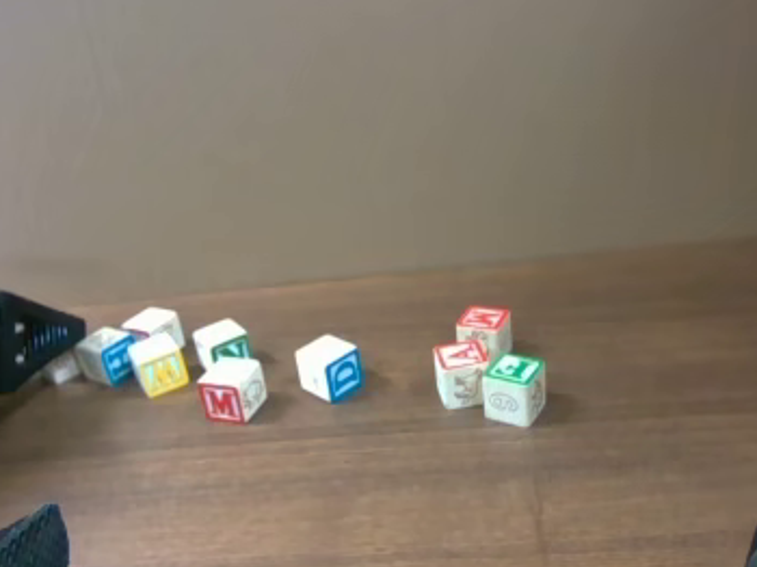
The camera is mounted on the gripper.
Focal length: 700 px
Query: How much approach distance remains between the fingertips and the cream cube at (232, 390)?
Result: 0.304m along the approach axis.
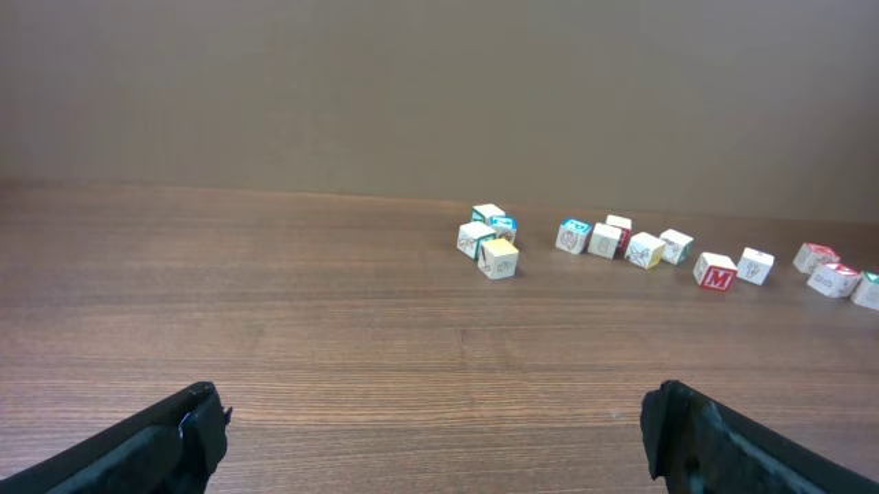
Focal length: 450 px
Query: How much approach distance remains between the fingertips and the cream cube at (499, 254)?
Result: 0.340m along the approach axis.
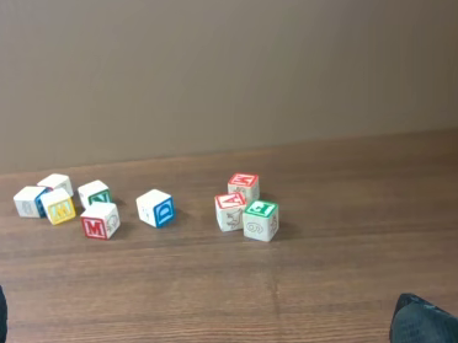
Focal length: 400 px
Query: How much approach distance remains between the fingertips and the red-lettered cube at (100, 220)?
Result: 0.304m along the approach axis.
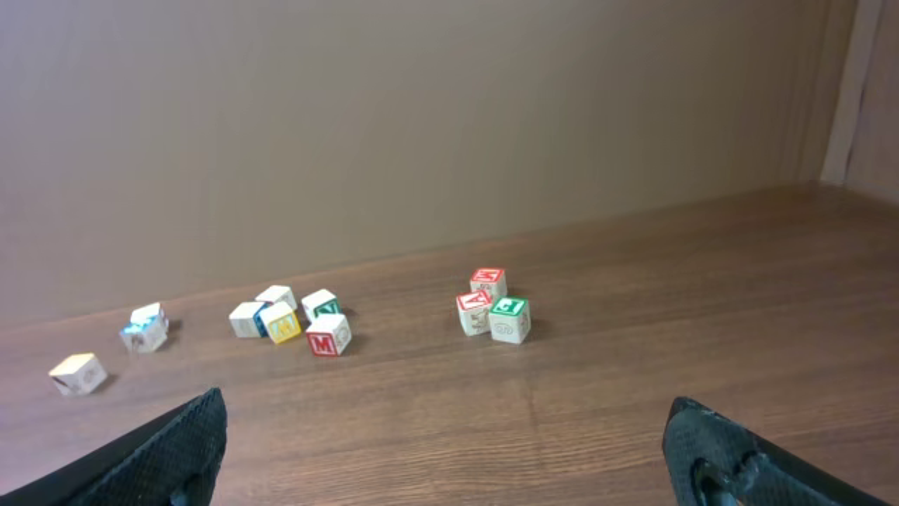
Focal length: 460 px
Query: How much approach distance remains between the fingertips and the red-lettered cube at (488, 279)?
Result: 0.353m along the approach axis.
